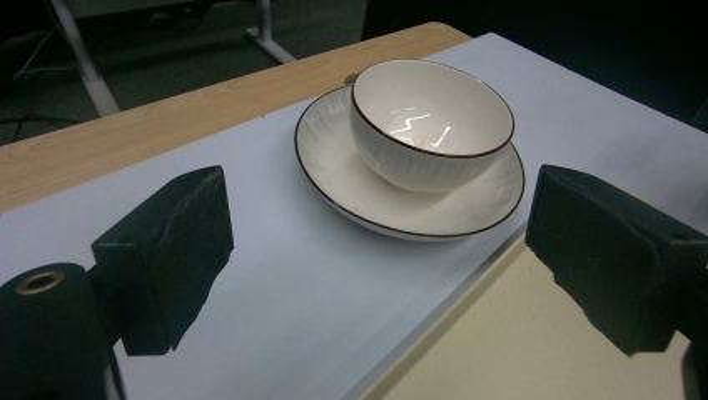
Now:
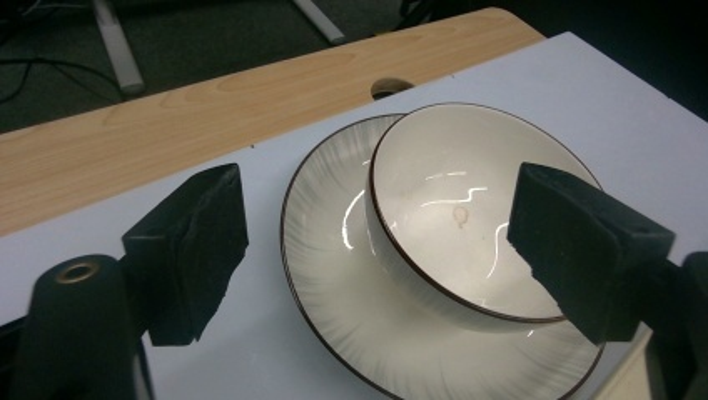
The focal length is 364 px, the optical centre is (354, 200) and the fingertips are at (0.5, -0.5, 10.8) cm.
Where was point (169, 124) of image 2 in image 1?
[194, 111]
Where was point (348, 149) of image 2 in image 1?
[333, 107]
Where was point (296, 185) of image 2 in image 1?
[301, 126]
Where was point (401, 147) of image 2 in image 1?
[371, 89]
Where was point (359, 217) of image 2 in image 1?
[347, 147]
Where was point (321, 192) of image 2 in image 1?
[318, 135]
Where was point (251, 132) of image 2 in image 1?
[257, 113]
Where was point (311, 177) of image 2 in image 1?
[310, 123]
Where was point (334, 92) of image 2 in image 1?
[316, 84]
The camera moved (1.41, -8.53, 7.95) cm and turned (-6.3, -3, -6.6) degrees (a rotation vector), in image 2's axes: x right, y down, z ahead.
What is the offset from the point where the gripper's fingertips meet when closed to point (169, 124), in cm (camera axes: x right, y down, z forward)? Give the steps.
Match in image 1: (194, 111)
Lens distortion: small
Corrected for the turn = (194, 111) rotated by (6.3, 3, 6.6) degrees = (225, 52)
Shift in y = 52 - 124 = -72 px
Pixels from centre = 52 - 200 = -148 px
Depth = (focal length · move down - pixels from centre · move ahead) / shift = (364 · (-8.53) - (-148) · 7.95) / (-72) = (-3104.92 - (-1176.6)) / (-72) = -1928.32 / (-72) = 26.8 cm
Right of the camera = (x - centre x) · depth / focal length = (169 - 354) · 26.8 / 364 = -13.6 cm
Down from the camera = (y - centre y) · depth / focal length = (124 - 200) · 26.8 / 364 = -5.6 cm
From the fingertips = (right, down, depth) - fingertips = (-13.6, -5.6, 26.8) - (0.5, -0.5, 10.8) = (-14.1, -5.1, 16.0) cm
If I closed now, would that point be between the fingertips? no
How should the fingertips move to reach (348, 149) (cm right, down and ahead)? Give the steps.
Match in image 1: (333, 107)
Lens distortion: small
Corrected for the turn = (333, 107) rotated by (6.3, 3, 6.6) degrees = (365, 62)
Shift in y = 62 - 149 = -87 px
Pixels from centre = 62 - 200 = -138 px
Depth = (focal length · move down - pixels from centre · move ahead) / shift = (364 · (-8.53) - (-138) · 7.95) / (-87) = (-3104.92 - (-1097.1)) / (-87) = -2007.82 / (-87) = 23.1 cm
Right of the camera = (x - centre x) · depth / focal length = (348 - 354) · 23.1 / 364 = -0.4 cm
Down from the camera = (y - centre y) · depth / focal length = (149 - 200) · 23.1 / 364 = -3.2 cm
From the fingertips = (right, down, depth) - fingertips = (-0.4, -3.2, 23.1) - (0.5, -0.5, 10.8) = (-0.9, -2.7, 12.3) cm
If I closed now, would that point be between the fingertips? no
